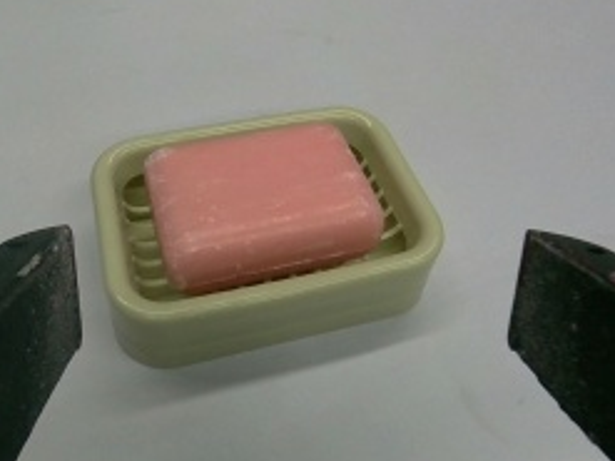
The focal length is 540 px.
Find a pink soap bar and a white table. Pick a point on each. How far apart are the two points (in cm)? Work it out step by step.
Pink soap bar: pixel (262, 200), depth ~ 18.2 cm
White table: pixel (583, 76), depth ~ 30.6 cm
Difference across the image ~ 20.4 cm
Depth difference = 30.6 - 18.2 = 12.4 cm
Straight-line distance = sqrt(difference across the image**2 + depth difference**2) = sqrt(20.4**2 + 12.4**2) = 23.9 cm
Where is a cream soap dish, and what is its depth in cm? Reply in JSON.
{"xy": [270, 310], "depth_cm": 18.1}
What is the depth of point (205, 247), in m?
0.17
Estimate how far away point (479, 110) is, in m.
0.28
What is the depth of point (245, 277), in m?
0.18
